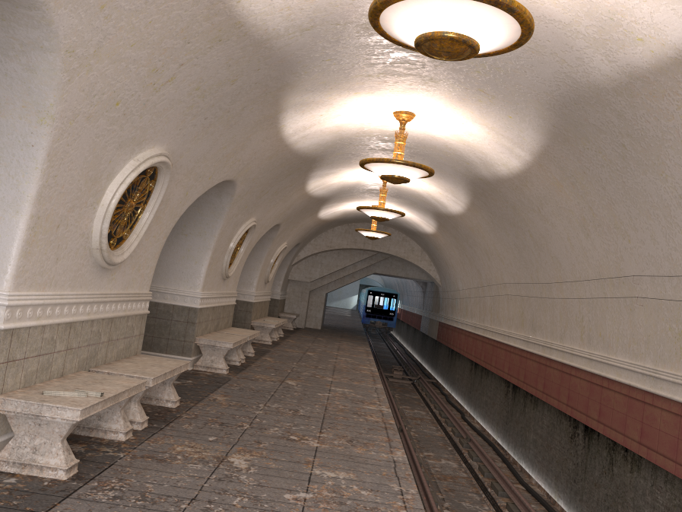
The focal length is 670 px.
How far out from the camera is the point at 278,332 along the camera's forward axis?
19.6 metres

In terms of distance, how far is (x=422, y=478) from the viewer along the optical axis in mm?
9173

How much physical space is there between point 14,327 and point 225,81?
2.79 m

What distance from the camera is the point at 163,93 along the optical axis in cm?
553

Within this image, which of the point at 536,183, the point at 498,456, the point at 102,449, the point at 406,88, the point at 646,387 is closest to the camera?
the point at 102,449

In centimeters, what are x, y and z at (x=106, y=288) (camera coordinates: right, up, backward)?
(-227, -31, -656)

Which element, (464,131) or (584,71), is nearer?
(584,71)

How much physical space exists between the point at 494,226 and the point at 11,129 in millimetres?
9431

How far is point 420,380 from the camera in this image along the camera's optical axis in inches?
853

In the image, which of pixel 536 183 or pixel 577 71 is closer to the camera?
pixel 577 71

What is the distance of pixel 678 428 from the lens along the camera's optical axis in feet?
20.8

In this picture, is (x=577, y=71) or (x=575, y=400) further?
(x=575, y=400)

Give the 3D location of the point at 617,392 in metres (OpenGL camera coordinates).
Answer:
(3.23, -1.59, -7.83)

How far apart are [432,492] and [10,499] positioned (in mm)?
6096

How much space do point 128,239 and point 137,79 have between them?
214 centimetres

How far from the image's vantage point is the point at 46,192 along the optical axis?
190 inches

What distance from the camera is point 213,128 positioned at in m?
7.03

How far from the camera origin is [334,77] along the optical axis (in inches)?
289

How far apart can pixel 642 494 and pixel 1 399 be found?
20.4 ft

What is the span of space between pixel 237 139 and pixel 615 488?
19.6ft

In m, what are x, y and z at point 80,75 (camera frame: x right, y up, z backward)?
(-1.68, 1.16, -4.36)

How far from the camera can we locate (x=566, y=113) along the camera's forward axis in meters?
6.66

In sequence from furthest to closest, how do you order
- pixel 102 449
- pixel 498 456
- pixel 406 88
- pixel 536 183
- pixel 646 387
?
pixel 498 456 > pixel 536 183 > pixel 406 88 > pixel 646 387 > pixel 102 449
